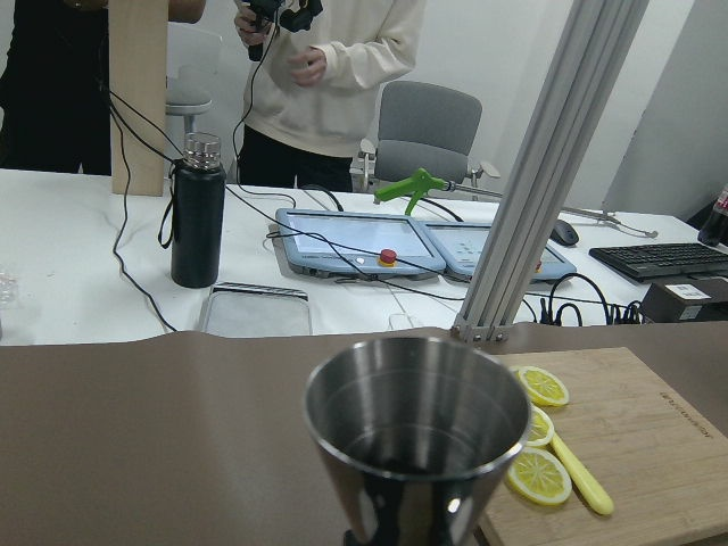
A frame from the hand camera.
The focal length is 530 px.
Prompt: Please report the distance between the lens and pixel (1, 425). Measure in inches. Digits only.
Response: 16.2

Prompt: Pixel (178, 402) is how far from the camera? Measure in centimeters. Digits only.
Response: 46.9

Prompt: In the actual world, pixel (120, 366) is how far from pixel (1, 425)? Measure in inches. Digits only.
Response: 4.1

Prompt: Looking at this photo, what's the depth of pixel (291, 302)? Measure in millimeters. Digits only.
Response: 772

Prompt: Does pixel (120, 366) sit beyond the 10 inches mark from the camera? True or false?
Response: True

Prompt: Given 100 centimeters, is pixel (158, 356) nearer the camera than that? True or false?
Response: True

